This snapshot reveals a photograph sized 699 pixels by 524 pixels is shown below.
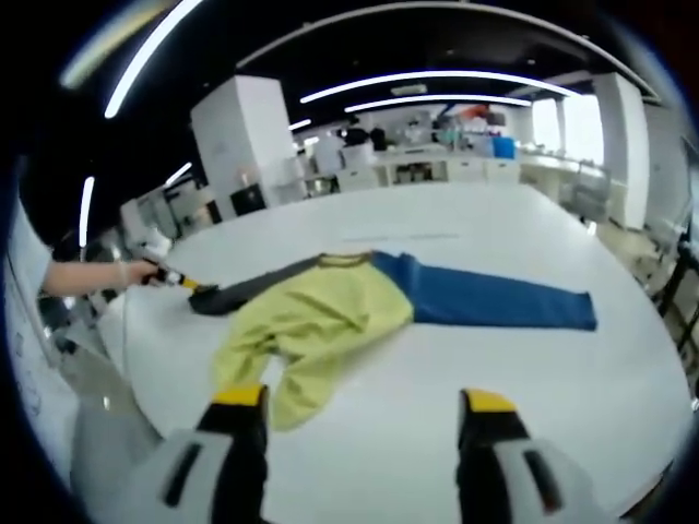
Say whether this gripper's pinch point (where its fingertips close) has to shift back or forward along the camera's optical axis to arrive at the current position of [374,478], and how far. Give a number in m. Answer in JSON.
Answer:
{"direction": "forward", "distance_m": 0.025}

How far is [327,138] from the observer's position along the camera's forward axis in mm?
2137

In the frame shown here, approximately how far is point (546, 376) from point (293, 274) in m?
0.495

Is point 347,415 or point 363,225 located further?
point 363,225

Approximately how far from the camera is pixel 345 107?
4.895 m

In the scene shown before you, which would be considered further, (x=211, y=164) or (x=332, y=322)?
(x=211, y=164)

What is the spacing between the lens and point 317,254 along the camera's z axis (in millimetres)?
554

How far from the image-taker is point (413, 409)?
0.678 feet

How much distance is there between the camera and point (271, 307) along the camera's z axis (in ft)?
1.325

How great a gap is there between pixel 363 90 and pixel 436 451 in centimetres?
656.3

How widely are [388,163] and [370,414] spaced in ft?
8.362

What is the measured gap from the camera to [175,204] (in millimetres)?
4392

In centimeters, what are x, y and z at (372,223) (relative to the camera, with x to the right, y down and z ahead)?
(4.0, -17.8, 66.4)

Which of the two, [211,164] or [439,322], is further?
[211,164]

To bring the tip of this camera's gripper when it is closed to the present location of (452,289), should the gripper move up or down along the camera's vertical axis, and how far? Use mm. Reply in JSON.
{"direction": "up", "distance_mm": 45}

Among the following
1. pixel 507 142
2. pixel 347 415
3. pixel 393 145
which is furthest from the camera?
pixel 393 145

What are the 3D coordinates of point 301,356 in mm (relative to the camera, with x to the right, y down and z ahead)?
(-72, 93, 272)

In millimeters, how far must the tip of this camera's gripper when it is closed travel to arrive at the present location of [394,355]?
152

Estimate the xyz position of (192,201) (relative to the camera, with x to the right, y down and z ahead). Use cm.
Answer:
(-419.0, -206.1, 436.2)

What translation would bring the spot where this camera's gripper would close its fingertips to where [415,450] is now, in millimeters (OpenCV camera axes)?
(42, 102, 41)

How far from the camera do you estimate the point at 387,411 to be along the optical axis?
0.212 meters

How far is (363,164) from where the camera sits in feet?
7.352

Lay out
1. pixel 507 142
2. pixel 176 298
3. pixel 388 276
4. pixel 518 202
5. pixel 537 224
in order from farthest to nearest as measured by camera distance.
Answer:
1. pixel 507 142
2. pixel 518 202
3. pixel 176 298
4. pixel 537 224
5. pixel 388 276

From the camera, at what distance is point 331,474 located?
16.1 cm

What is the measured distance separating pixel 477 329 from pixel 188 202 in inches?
255.69

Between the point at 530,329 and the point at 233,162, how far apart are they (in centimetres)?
325.3

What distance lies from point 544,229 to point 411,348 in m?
0.510
